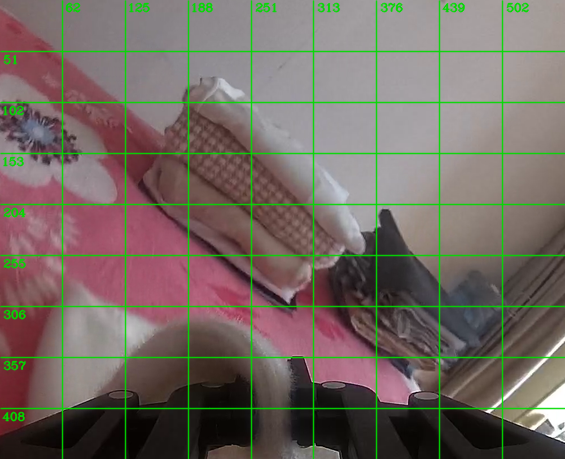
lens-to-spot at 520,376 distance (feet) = 5
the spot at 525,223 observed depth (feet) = 5
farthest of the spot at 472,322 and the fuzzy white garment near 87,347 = spot at 472,322
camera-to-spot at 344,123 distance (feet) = 5
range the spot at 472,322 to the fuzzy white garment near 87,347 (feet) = 5
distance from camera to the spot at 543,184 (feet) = 5
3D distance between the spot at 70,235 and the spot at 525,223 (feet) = 6
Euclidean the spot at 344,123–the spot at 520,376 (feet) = 4
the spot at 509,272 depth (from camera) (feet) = 6
